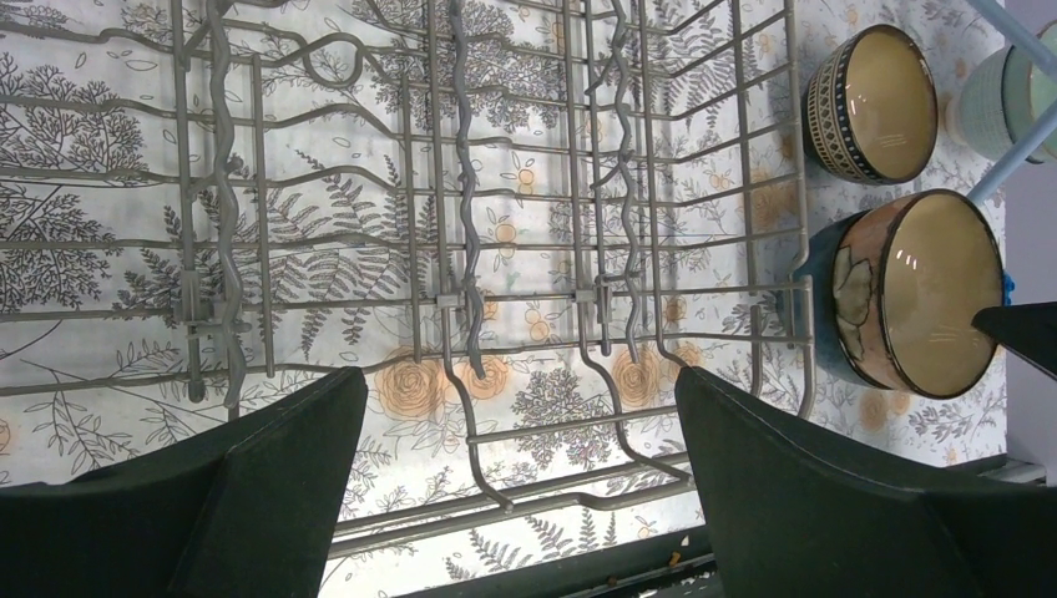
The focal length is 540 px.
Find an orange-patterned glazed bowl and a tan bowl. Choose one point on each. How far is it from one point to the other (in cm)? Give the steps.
Orange-patterned glazed bowl: at (904, 264), depth ≈ 36.9 cm
Tan bowl: at (871, 112), depth ≈ 41.4 cm
Difference across the image ≈ 12.2 cm
Depth difference = 41.4 − 36.9 = 4.5 cm
Total distance = √(difference across the image² + depth difference²) = √(12.2² + 4.5²) = 13.0 cm
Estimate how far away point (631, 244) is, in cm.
34.3
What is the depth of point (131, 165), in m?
0.231
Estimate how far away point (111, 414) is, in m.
0.228
